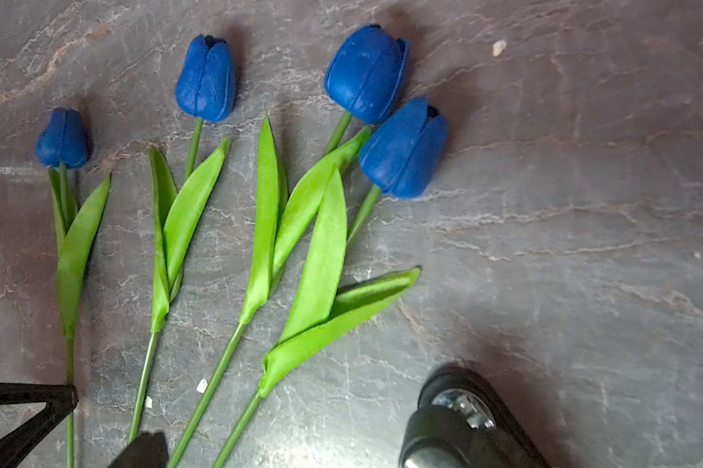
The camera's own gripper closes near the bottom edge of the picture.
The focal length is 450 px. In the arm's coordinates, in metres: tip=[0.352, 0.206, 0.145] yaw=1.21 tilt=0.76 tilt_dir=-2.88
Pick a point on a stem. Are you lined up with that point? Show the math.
Stem: pixel (251, 408)
Where the gripper would land if lowered straight down: (453, 356)
Offset right in the image: about -0.109 m
Offset up in the image: about -0.036 m
Image right, in the arm's axes = (cos(yaw), sin(yaw)) = (cos(1.21), sin(1.21)) = (0.353, 0.936)
Image up, in the arm's axes = (-sin(yaw), cos(yaw)) = (-0.936, 0.353)
Move = offset right * image right + offset up * image up = -0.109 * (0.353, 0.936) + (-0.036) * (-0.936, 0.353) = (-0.005, -0.115) m
Goal = tip + move = (0.352, 0.206) + (-0.005, -0.115) = (0.347, 0.091) m
Length of the move = sqrt((-0.005)^2 + (-0.115)^2) = 0.115 m
Lined up (within 0.02 m)? 0.115 >= 0.02, so no
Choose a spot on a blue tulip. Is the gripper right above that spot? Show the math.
Blue tulip: pixel (207, 81)
Where the gripper would land if lowered straight down: (453, 356)
Offset right in the image: about -0.124 m
Offset up in the image: about 0.135 m
Image right, in the arm's axes = (cos(yaw), sin(yaw)) = (cos(1.21), sin(1.21)) = (0.353, 0.936)
Image up, in the arm's axes = (-sin(yaw), cos(yaw)) = (-0.936, 0.353)
Move = offset right * image right + offset up * image up = -0.124 * (0.353, 0.936) + 0.135 * (-0.936, 0.353) = (-0.170, -0.068) m
Goal = tip + move = (0.352, 0.206) + (-0.170, -0.068) = (0.182, 0.138) m
Length of the move = sqrt((-0.170)^2 + (-0.068)^2) = 0.183 m
Lined up (within 0.02 m)? 0.183 >= 0.02, so no
